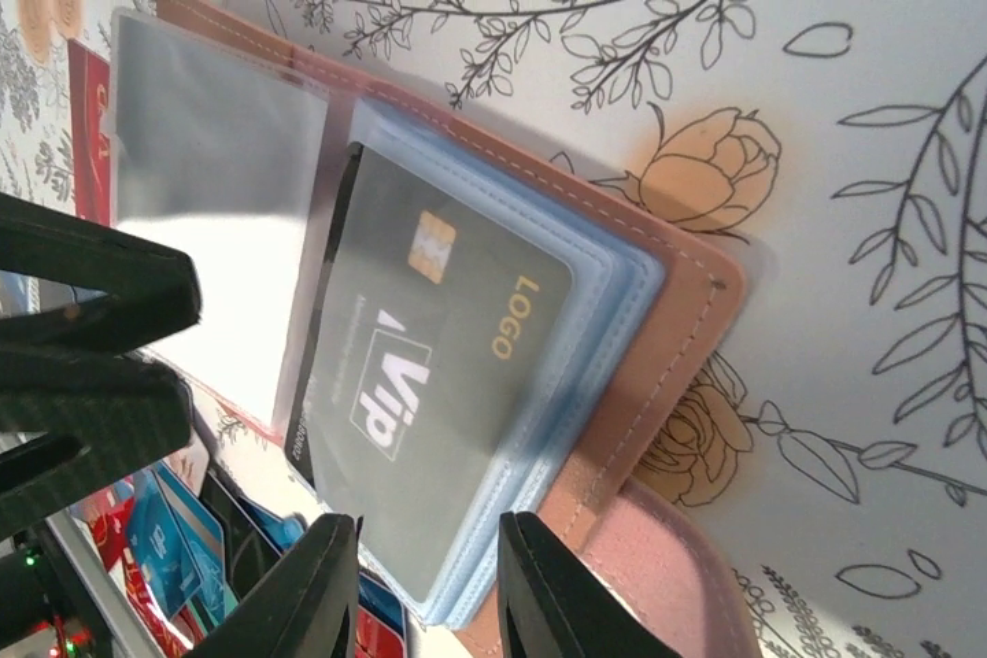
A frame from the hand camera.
- Swinging the camera left or right: which one points it more away from the blue VIP card at pixel (161, 549)?
- right
- Which side of the blue VIP card at pixel (161, 549) would you tap to send it toward the middle of the picture, right or left?
- left
